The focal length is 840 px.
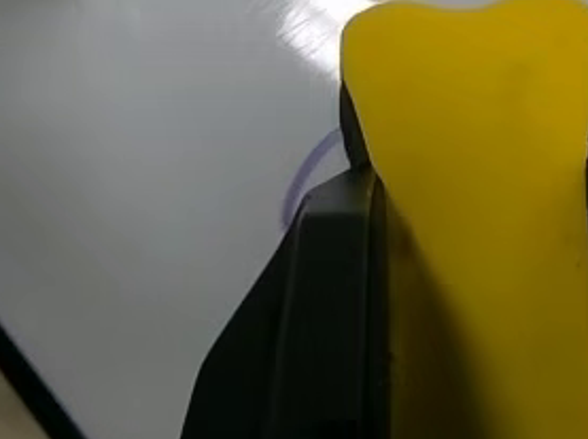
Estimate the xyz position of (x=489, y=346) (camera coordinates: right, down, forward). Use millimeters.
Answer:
(21, 14, 90)

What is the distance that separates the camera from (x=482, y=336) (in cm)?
9.1

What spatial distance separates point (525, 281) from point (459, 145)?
17 mm

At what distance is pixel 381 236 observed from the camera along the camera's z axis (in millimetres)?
91

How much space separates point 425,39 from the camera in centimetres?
10.1

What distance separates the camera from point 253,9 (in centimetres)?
14.8

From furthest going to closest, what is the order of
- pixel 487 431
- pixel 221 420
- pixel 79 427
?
pixel 79 427, pixel 487 431, pixel 221 420

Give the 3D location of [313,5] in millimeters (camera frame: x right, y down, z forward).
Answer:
(3, -37, 144)

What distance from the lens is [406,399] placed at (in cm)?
9.2

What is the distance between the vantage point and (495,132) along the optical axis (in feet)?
0.315

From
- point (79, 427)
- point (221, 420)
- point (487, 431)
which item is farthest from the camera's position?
point (79, 427)

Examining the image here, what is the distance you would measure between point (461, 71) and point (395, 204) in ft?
0.060

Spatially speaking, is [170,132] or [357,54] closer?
[357,54]

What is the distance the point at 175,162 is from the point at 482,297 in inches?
2.82

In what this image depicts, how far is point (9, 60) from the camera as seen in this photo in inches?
6.46

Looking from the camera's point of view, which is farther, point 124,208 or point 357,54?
point 124,208

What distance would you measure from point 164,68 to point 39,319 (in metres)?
0.048

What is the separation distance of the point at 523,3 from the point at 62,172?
9.1 centimetres

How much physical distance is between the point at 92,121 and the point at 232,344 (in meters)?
0.093

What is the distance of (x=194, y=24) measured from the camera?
15.2cm

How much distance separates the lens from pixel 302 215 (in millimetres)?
85

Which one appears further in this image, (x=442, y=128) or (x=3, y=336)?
(x=3, y=336)

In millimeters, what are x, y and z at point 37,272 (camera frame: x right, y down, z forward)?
(-44, 9, 153)
